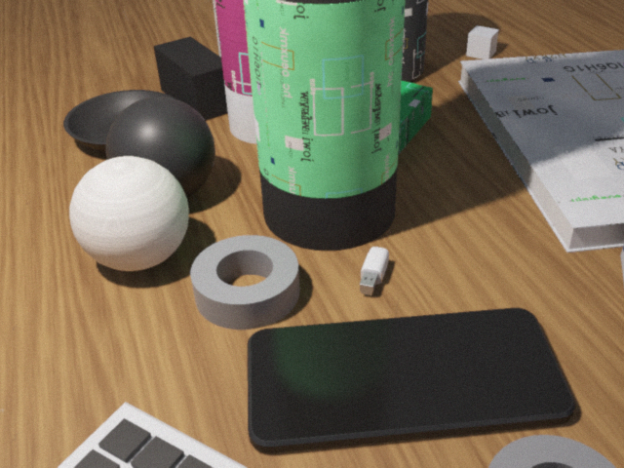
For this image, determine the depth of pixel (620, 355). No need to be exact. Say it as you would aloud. Thirty-seven centimetres
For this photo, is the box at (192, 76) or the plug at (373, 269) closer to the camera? The plug
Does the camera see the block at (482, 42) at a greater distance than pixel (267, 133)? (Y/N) Y
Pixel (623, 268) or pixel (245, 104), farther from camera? Pixel (245, 104)
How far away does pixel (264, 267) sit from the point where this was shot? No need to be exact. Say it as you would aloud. Forty-two centimetres
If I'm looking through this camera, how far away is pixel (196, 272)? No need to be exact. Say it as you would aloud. Forty centimetres
